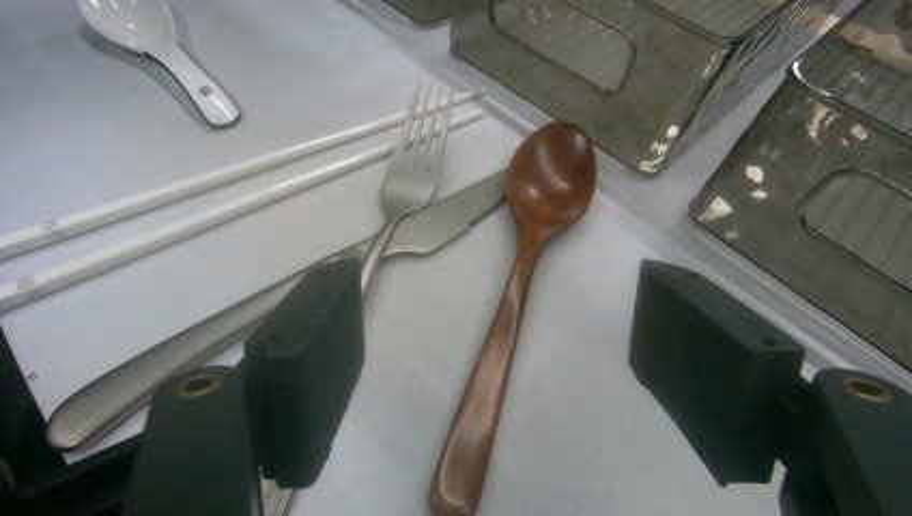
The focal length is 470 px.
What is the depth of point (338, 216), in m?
0.210
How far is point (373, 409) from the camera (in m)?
0.162
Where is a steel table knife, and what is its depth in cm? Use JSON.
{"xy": [448, 220], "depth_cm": 20.9}
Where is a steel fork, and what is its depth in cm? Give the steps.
Location: (416, 162)
Opposite edges: (383, 182), (428, 198)
Span in pixels = sqrt((428 - 383)^2 + (198 - 182)^2) = 48 px
Actual span: about 2.2 cm
Distance from the camera = focal length * actual span / span in pixels = 470 * 2.2 / 48 = 21.5 cm
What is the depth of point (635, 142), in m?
0.229
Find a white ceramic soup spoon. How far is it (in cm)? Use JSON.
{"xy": [162, 41], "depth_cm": 25.6}
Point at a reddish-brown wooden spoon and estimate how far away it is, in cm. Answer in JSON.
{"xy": [517, 291], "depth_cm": 18.3}
